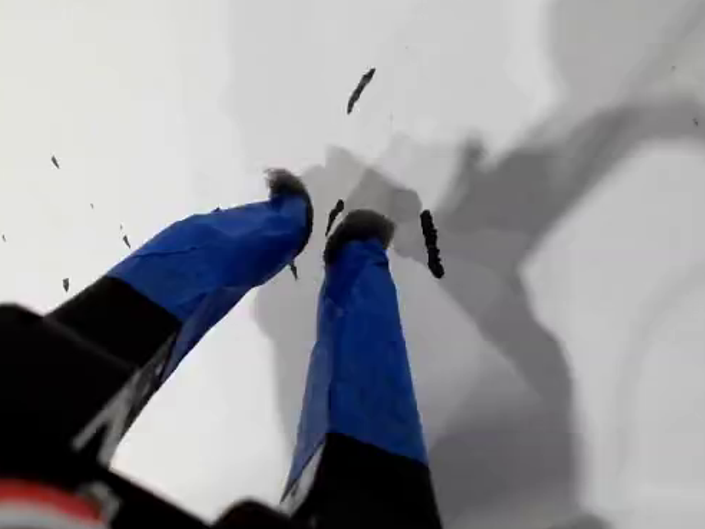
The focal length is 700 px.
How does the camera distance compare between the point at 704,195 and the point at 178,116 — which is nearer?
the point at 704,195

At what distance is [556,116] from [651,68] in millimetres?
20

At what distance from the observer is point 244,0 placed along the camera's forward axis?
18.2 cm

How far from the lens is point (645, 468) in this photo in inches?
6.52

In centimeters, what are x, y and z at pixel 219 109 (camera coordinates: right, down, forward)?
(-3.6, -4.2, 19.4)

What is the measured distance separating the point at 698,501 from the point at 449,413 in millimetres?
60

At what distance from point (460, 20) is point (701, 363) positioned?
92 mm

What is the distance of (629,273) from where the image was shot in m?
0.16

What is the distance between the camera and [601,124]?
0.15m

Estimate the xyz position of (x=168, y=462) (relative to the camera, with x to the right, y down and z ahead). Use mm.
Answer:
(-62, 66, 231)

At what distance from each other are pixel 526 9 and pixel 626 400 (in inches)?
3.57

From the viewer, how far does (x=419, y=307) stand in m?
0.18

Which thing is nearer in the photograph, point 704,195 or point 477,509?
point 704,195

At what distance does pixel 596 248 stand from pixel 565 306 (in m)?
0.01

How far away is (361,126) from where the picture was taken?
6.93 inches

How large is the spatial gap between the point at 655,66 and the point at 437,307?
0.235 feet

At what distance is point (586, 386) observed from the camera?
6.59 inches

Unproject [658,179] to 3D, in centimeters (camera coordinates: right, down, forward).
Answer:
(6.4, -1.8, 15.2)

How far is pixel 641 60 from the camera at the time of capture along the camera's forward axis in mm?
148

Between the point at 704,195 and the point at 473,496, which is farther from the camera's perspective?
the point at 473,496

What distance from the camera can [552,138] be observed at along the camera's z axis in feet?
0.52
